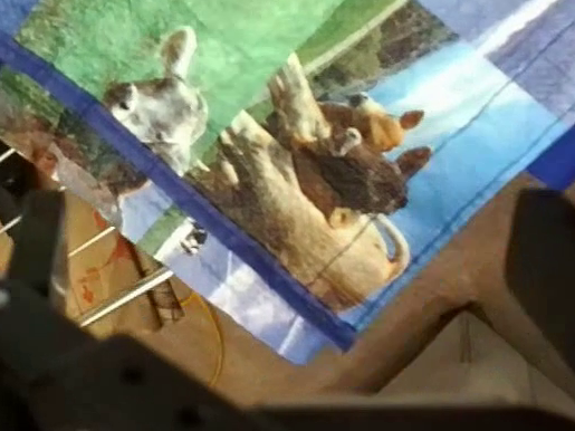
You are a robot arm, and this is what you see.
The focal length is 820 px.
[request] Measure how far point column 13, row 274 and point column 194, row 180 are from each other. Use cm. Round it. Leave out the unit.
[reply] 21
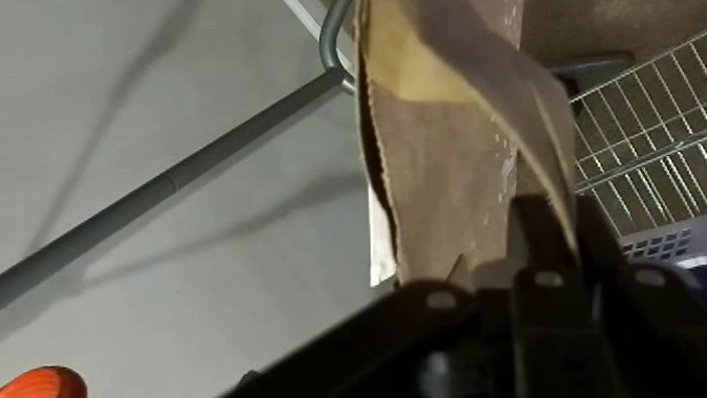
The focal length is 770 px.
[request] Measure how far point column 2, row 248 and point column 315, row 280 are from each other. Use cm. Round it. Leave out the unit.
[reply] 45
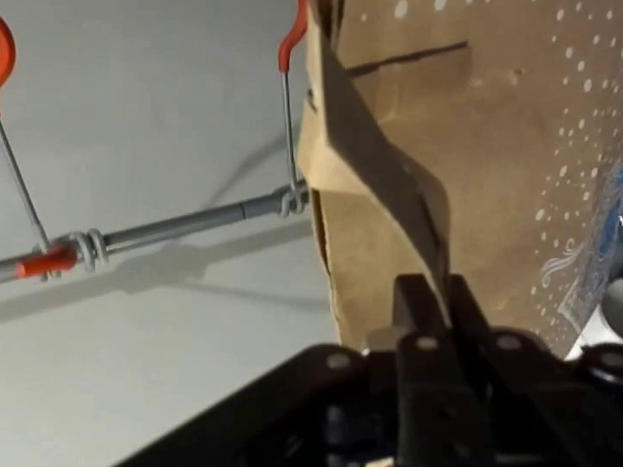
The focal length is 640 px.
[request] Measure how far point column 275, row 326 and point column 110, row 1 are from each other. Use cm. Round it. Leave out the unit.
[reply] 72
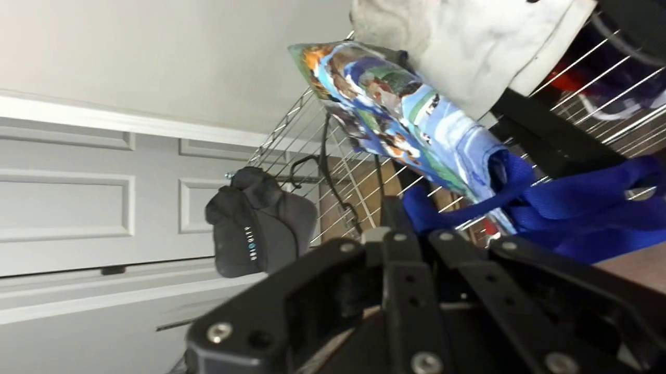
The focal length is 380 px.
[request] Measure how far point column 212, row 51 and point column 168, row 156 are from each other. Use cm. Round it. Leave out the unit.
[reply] 90
